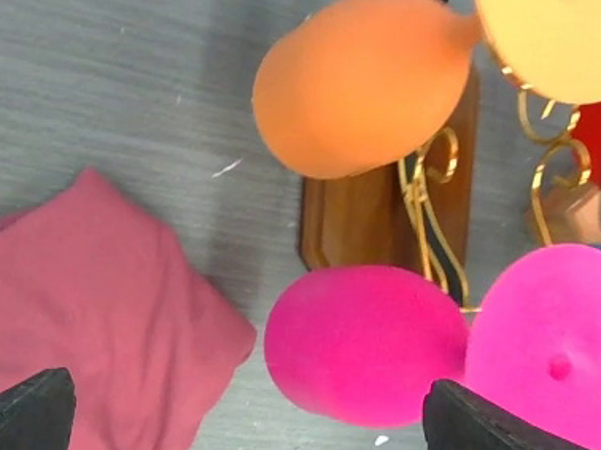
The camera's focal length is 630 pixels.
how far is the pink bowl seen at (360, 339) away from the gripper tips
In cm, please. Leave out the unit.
12
